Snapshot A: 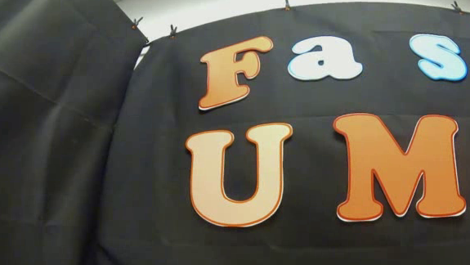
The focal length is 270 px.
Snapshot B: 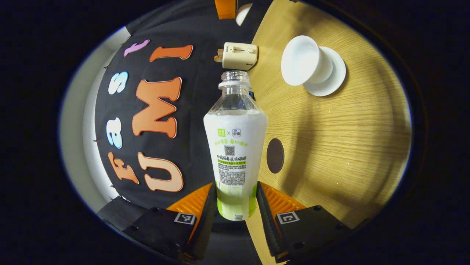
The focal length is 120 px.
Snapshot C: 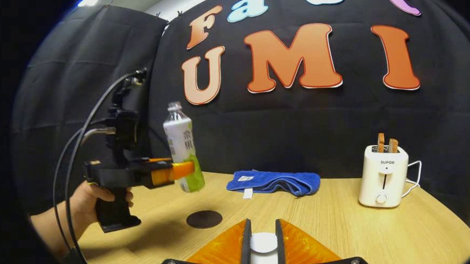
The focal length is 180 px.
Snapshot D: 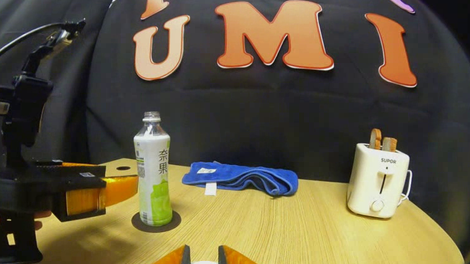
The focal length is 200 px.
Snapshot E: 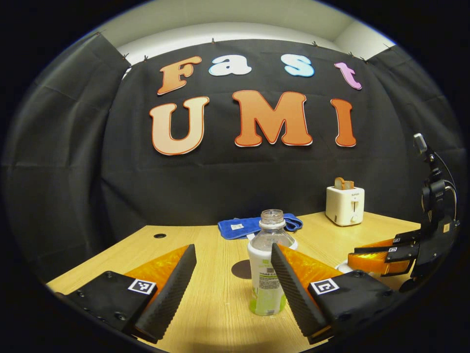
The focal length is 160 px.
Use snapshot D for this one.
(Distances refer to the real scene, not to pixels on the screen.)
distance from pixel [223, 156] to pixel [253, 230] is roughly 36.5 cm
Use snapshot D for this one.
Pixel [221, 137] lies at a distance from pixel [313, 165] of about 30.2 cm.
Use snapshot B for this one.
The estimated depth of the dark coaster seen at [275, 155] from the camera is 28.9 cm.
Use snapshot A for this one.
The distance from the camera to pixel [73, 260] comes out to 59.6 cm.
